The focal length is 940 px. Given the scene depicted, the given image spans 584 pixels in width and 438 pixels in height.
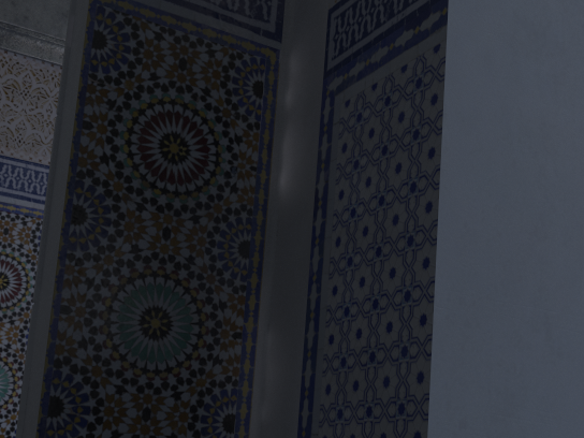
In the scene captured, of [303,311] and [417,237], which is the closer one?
[417,237]

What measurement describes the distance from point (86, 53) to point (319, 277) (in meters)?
0.41

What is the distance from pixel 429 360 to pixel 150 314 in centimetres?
43

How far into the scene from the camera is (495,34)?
0.73m

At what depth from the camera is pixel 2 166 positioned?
2245 millimetres

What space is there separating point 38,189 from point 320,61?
3.88ft

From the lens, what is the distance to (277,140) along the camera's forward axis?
1.33 meters

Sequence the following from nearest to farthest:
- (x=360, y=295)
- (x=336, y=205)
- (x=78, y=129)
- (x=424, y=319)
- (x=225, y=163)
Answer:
(x=424, y=319) < (x=360, y=295) < (x=336, y=205) < (x=78, y=129) < (x=225, y=163)

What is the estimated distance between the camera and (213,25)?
52.1 inches

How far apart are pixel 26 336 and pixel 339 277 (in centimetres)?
129

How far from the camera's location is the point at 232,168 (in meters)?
1.29

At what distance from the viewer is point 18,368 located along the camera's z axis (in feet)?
7.08

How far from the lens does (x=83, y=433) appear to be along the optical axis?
3.67 feet

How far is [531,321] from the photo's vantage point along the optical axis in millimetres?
686

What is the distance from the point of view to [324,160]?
118 centimetres

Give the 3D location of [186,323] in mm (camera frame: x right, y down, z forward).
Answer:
(-133, 134, 1208)

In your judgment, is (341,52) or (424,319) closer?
(424,319)

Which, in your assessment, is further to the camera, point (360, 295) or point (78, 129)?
point (78, 129)

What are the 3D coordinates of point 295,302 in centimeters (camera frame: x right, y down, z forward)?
(0, 11, 120)

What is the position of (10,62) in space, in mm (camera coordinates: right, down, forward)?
(-645, -354, 2316)

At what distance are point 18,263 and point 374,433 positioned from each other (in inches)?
56.9

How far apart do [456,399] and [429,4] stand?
1.72 feet

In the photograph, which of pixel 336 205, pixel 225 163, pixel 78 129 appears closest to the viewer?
pixel 336 205
